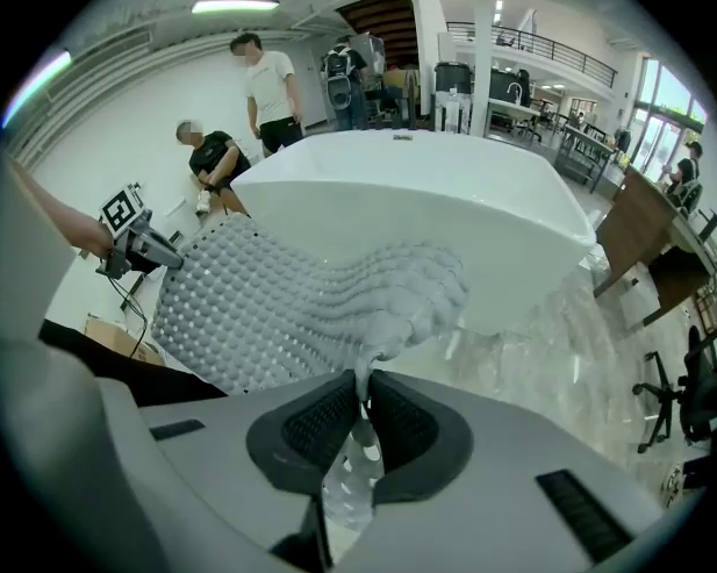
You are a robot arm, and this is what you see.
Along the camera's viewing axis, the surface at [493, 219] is 309 mm out.
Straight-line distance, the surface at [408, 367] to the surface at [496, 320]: 398 mm.
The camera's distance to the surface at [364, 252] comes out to 659 mm.
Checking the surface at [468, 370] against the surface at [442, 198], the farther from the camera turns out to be the surface at [468, 370].
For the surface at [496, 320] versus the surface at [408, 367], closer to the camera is the surface at [496, 320].
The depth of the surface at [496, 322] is 563 mm.
